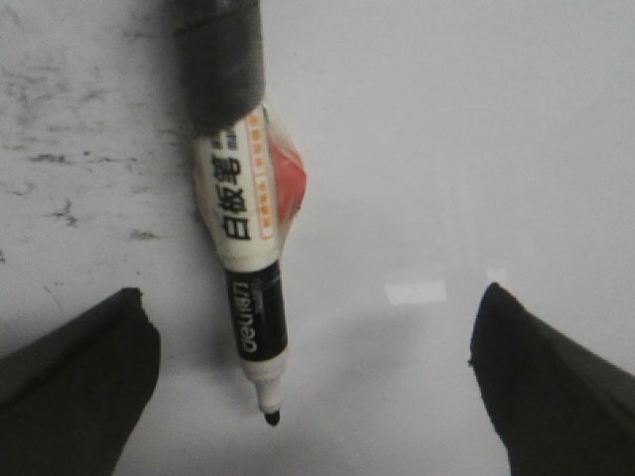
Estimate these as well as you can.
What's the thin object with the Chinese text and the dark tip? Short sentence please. It's a whiteboard marker.
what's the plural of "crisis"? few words It's "crises".
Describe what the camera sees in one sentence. A whiteboard marker with a white and black body points its dark tip down over a shiny pale surface with dark smudges on the left, with two dark gripper fingers at the bottom corners.
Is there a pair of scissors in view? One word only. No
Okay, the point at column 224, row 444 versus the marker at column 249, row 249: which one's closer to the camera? the marker at column 249, row 249
